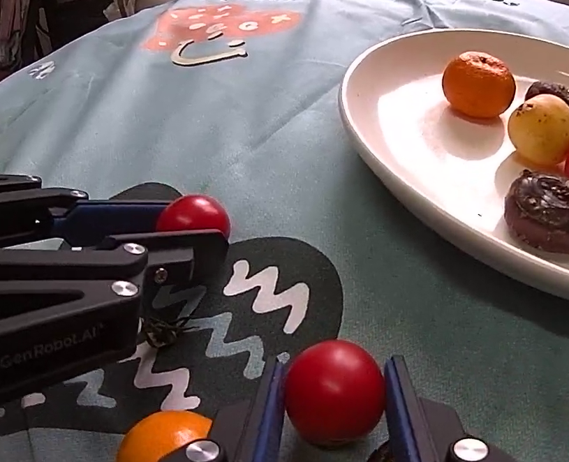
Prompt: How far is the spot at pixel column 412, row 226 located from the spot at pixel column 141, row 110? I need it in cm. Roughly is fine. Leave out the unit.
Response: 20

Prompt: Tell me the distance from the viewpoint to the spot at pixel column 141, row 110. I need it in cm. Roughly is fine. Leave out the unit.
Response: 28

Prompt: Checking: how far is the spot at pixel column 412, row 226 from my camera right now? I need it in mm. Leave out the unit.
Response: 181

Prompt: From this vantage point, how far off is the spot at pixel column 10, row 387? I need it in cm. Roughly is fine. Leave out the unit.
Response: 7

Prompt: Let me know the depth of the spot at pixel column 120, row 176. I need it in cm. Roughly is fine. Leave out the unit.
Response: 23

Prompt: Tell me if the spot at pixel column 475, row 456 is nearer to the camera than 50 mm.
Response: nope

